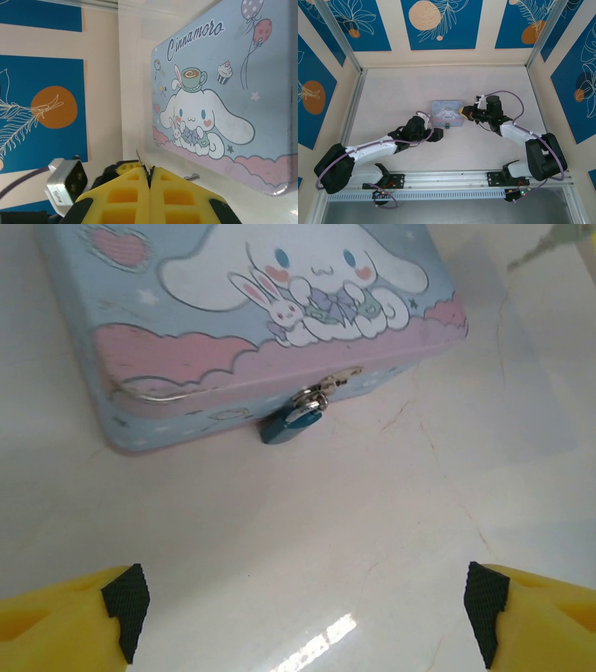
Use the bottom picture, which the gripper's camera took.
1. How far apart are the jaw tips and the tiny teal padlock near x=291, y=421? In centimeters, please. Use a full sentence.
The distance separating the tiny teal padlock near x=291, y=421 from the fingertips is 9 centimeters.
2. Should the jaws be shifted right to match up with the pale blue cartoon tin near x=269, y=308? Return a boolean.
False
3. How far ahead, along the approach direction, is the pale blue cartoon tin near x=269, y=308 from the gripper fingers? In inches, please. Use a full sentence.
The gripper's remaining advance to be level with the pale blue cartoon tin near x=269, y=308 is 3 inches.
